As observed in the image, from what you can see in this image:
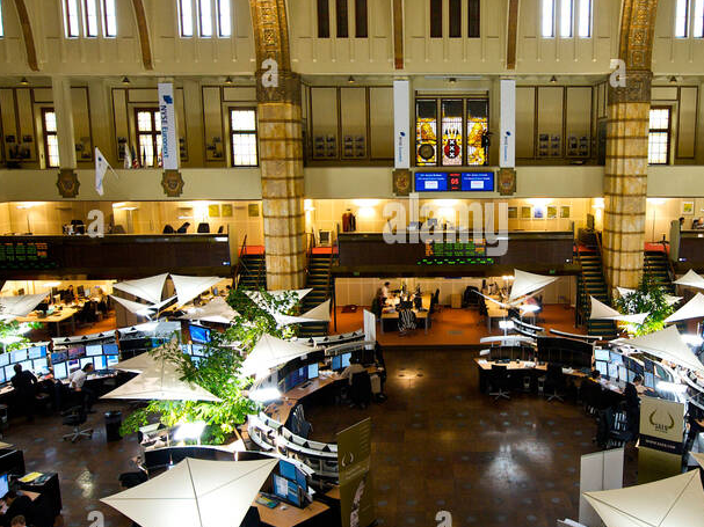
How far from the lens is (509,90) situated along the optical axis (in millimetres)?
27289

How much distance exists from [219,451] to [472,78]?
20676 millimetres

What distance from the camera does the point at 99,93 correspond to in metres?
32.7

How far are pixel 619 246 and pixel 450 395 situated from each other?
11715mm

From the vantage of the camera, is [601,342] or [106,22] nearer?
[601,342]

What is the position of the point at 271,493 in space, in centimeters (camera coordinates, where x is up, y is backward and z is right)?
(-449, -1371, -146)

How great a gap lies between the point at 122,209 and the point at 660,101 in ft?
80.9

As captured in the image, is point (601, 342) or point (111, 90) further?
point (111, 90)

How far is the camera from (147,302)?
93.8 ft

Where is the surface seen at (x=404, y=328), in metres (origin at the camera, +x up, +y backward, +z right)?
(-2.60, -27.42, 2.22)

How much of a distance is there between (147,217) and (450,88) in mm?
14988

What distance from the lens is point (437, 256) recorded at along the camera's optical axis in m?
28.3

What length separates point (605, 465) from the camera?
11.5m

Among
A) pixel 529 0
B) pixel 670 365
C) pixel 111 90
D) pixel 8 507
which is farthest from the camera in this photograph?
pixel 111 90

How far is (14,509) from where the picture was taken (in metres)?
13.0

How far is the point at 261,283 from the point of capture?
98.4ft

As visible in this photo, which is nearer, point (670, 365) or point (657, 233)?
point (670, 365)

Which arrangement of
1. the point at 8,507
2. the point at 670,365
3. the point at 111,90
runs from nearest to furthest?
the point at 8,507 → the point at 670,365 → the point at 111,90

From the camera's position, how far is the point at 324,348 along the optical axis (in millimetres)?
20571

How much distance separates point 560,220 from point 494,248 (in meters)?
4.45

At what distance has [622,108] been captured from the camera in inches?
1048

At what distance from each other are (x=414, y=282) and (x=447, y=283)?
1.64 m

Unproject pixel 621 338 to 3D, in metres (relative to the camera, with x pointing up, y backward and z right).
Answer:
(-2.21, -19.37, 7.92)
